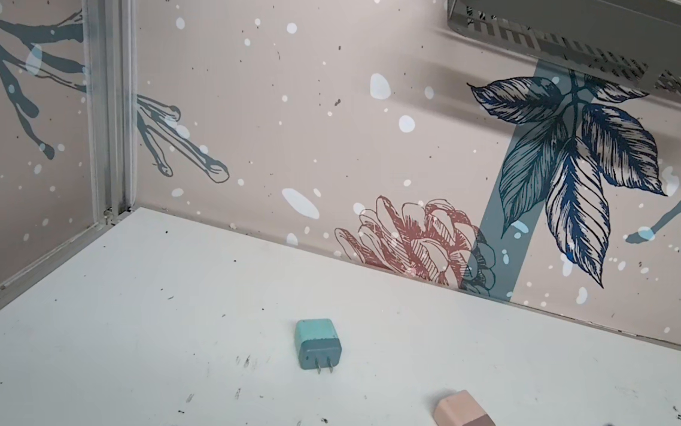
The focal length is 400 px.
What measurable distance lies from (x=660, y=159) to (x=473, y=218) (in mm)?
279

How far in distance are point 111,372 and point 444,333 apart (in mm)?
363

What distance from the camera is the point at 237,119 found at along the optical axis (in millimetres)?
603

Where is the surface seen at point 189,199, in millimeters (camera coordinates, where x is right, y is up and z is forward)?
(-228, 20, 660)

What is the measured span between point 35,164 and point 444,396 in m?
0.536

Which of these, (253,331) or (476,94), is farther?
(476,94)

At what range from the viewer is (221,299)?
49.2 cm

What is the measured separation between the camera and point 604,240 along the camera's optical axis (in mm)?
589

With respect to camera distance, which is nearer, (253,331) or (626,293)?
(253,331)

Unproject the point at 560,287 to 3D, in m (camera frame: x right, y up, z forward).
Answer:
(0.365, -0.116, 0.627)

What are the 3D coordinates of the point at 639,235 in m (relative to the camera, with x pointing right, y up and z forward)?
(0.467, -0.033, 0.577)

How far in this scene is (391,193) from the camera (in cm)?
61.2

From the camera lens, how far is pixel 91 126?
0.595 m

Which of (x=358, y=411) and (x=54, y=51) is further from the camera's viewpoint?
(x=54, y=51)

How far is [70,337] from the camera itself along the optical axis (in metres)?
0.413

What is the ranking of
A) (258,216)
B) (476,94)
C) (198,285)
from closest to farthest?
(198,285), (476,94), (258,216)

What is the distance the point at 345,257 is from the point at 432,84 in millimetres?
285

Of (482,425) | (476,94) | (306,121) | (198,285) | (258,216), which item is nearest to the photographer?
(482,425)

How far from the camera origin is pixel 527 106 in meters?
0.539

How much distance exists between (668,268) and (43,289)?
839 mm

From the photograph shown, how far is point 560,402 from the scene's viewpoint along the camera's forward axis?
44.7 cm

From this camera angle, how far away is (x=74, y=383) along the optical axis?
0.371m

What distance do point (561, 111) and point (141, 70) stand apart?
1.924 feet
